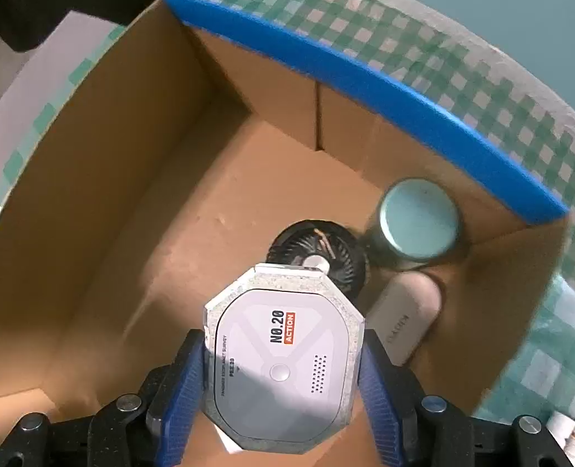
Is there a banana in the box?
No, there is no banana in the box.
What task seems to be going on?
The gripper seems to be putting items into a cardboard box or taking them out.
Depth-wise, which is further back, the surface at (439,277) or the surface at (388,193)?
surface at (439,277)
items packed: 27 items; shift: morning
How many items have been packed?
27 items
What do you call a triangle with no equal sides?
A triangle with no equal sides is called a scalene triangle.
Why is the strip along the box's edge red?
It's blue, not red.
